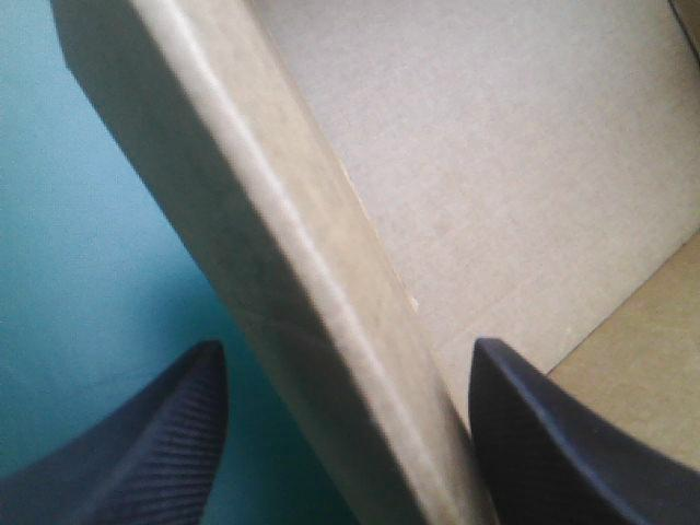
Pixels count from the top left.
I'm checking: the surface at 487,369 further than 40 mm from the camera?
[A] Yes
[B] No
A
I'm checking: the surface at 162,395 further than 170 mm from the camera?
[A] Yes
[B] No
B
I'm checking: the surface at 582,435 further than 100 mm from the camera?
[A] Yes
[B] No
B
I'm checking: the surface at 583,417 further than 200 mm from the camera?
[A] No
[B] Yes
A
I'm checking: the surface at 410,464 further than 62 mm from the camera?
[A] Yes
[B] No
A
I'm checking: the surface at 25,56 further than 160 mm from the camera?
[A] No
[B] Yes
B
